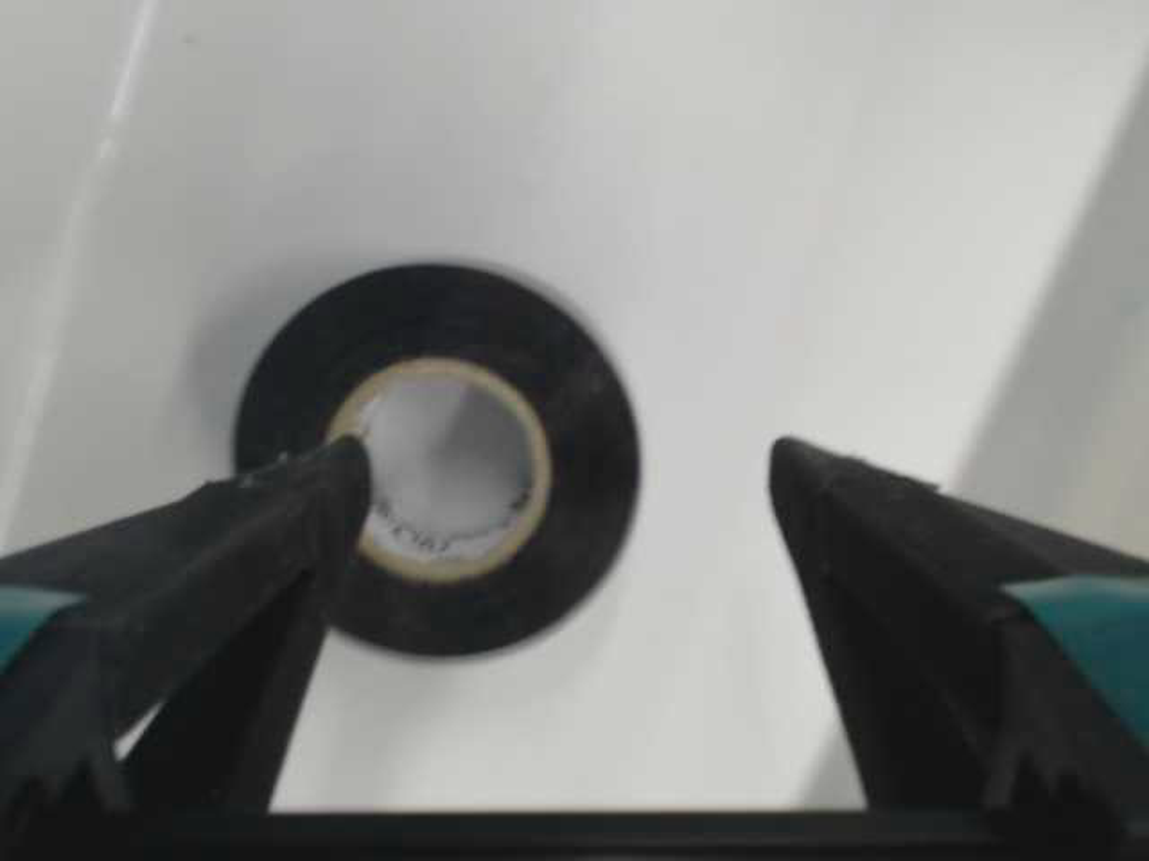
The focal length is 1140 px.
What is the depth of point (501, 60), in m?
0.197
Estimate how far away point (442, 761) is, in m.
0.223
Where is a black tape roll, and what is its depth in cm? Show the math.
Pixel: (586, 472)
Edge pixels: (343, 283), (551, 624)
Span in pixels = sqrt((551 - 343)**2 + (624 - 283)**2) = 399 px
Actual span ~ 6.7 cm
Depth = focal length * actual span / span in pixels = 1140 * 6.7 / 399 = 19.1 cm
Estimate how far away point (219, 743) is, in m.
0.127
